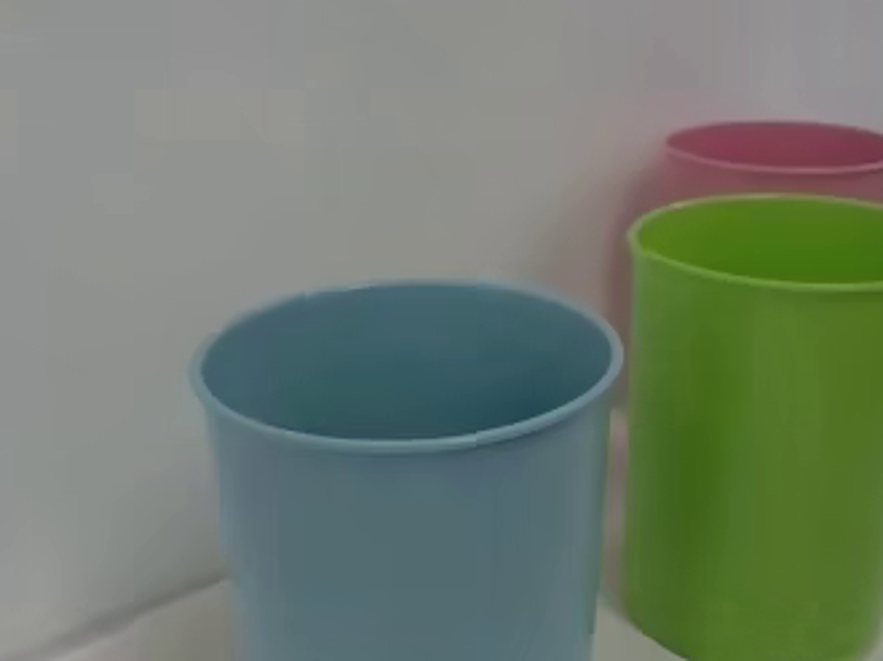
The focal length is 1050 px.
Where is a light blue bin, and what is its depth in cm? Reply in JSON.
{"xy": [413, 533], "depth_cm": 35.4}
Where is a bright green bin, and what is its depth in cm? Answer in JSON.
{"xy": [779, 397], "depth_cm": 49.7}
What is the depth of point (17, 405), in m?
0.550
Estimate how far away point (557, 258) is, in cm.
76.2
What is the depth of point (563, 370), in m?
0.450
